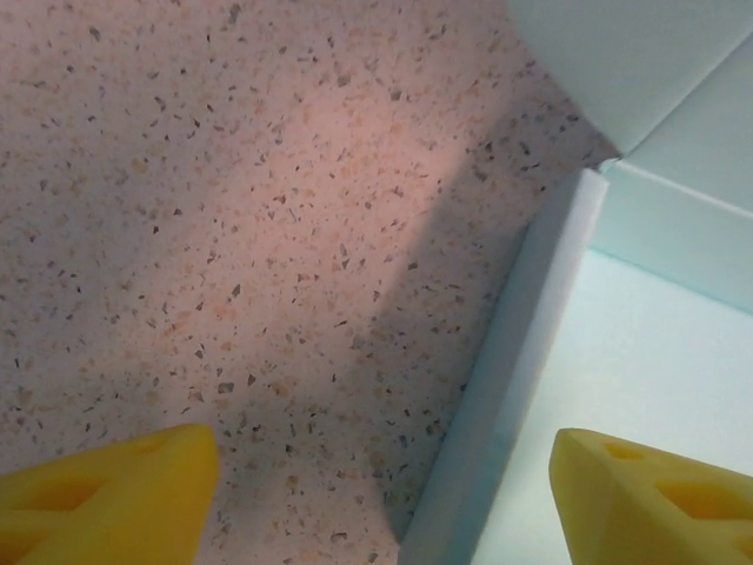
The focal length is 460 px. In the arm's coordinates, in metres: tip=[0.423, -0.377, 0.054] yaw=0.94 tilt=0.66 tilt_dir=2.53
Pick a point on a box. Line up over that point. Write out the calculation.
Box: pixel (620, 334)
Going straight down, the gripper lands at: (385, 427)
Error right in the image ≈ 0.067 m
Error up in the image ≈ 0.027 m
Image right, in the arm's axes = (cos(yaw), sin(yaw)) = (cos(0.94), sin(0.94)) = (0.590, 0.808)
Image up, in the arm's axes = (-sin(yaw), cos(yaw)) = (-0.808, 0.590)
Move = error right * image right + error up * image up = 0.067 * (0.590, 0.808) + 0.027 * (-0.808, 0.590) = (0.018, 0.070) m
Target = tip + move = (0.423, -0.377) + (0.018, 0.070) = (0.441, -0.307) m
Distance to move = sqrt(0.018^2 + 0.070^2) = 0.072 m
Lined up already (within 0.02 m)? 0.072 >= 0.02, so no
